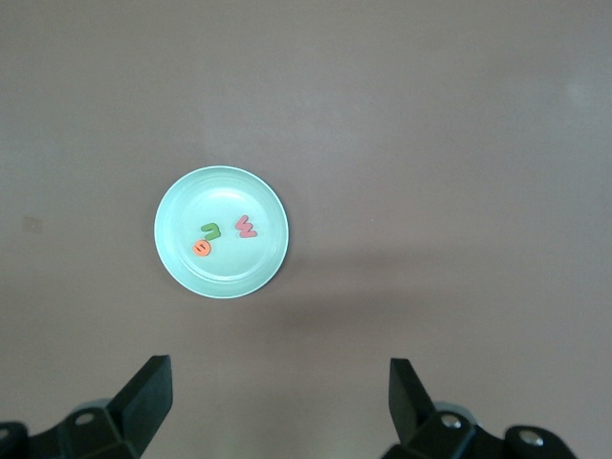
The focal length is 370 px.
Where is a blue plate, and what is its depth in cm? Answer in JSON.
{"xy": [222, 227], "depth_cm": 56.6}
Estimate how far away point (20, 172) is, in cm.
56.0
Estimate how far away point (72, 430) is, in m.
0.100
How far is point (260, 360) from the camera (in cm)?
59.7
